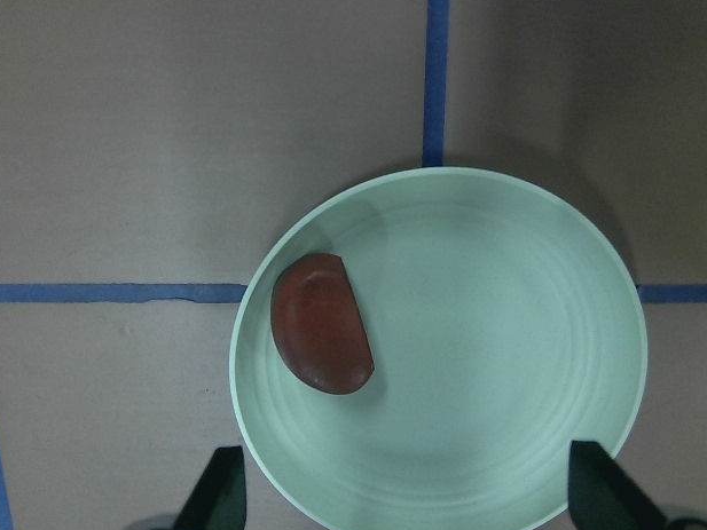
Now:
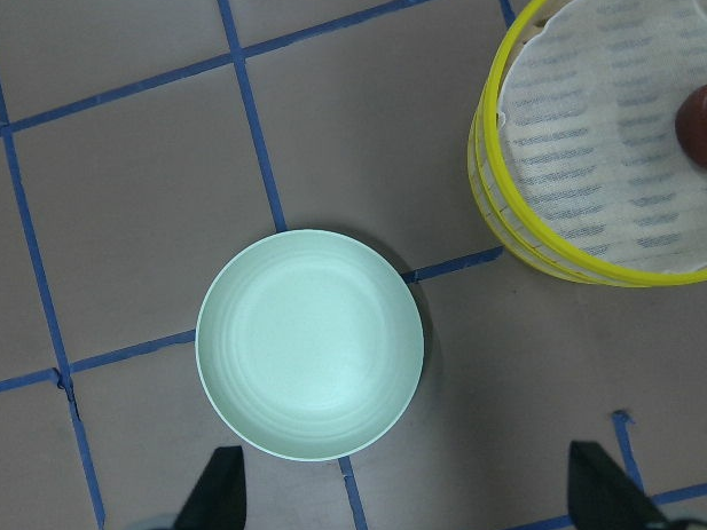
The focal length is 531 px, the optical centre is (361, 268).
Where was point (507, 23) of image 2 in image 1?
out of view
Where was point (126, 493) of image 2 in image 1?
[52, 509]
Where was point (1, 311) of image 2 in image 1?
out of view
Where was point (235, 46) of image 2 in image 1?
out of view
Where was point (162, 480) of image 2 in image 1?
[118, 502]
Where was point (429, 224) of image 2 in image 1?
[695, 215]
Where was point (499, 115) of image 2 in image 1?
out of view
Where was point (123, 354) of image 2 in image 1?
[78, 293]
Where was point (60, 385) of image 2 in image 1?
out of view
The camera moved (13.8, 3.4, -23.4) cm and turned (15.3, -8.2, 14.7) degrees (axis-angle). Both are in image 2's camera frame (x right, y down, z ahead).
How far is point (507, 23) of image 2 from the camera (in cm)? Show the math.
Same point in image 1: out of view, so can't triangulate
Estimated depth: about 47.1 cm
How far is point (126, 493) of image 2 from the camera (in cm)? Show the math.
Same point in image 1: (52, 509)
Lens distortion: small
Without the rotation = (52, 509) rotated by (-15.3, 8.2, -14.7) degrees = (194, 758)
Parallax in y = 758 - 493 = 265 px
Pixels from centre = 758 - 268 = 490 px
Depth = (focal length * move down - pixels from centre * move ahead) / parallax = (531 * 3.4 - 490 * (-23.4)) / 265 = (1805.4 - (-11466)) / 265 = 13271.4 / 265 = 50.1 cm
